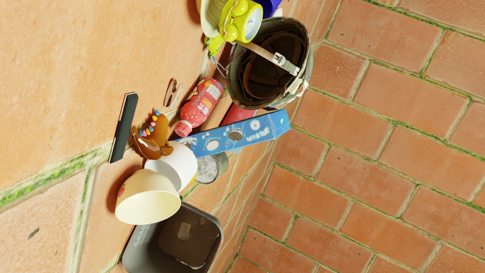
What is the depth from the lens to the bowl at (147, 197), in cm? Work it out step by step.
Opposite edges: (115, 202), (181, 202)
Actual size across the view ≈ 12.3 cm
Apparent size = 181 - 115 = 66 px
Focal length ≈ 380 px
Depth = focal length * actual size / apparent size = 380 * 12.3 / 66 = 70.8 cm
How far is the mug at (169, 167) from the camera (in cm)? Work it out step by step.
Opposite edges: (147, 160), (185, 187)
Actual size across the view ≈ 9.6 cm
Apparent size = sqrt((185 - 147)^2 + (187 - 160)^2) = 47 px
Depth = focal length * actual size / apparent size = 380 * 9.6 / 47 = 77.6 cm
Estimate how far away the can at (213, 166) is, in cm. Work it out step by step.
Opposite edges: (197, 167), (227, 167)
Actual size across the view ≈ 8.2 cm
Apparent size = 227 - 197 = 30 px
Depth = focal length * actual size / apparent size = 380 * 8.2 / 30 = 103.9 cm
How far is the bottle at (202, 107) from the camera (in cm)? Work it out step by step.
Opposite edges: (216, 80), (178, 135)
Actual size across the view ≈ 14.3 cm
Apparent size = sqrt((216 - 178)^2 + (135 - 80)^2) = 67 px
Depth = focal length * actual size / apparent size = 380 * 14.3 / 67 = 81.1 cm
